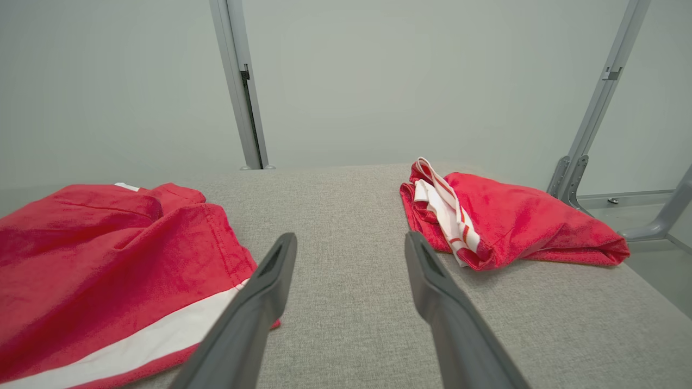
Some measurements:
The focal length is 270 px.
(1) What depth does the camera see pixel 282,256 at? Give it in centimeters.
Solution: 9.4 centimeters
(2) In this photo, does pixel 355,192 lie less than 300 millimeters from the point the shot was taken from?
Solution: No
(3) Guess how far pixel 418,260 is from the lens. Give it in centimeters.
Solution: 9.1 centimeters
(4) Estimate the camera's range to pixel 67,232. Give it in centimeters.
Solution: 20.2 centimeters
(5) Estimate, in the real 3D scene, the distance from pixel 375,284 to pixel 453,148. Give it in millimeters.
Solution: 720 millimeters
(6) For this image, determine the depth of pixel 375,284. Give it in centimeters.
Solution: 22.6 centimeters
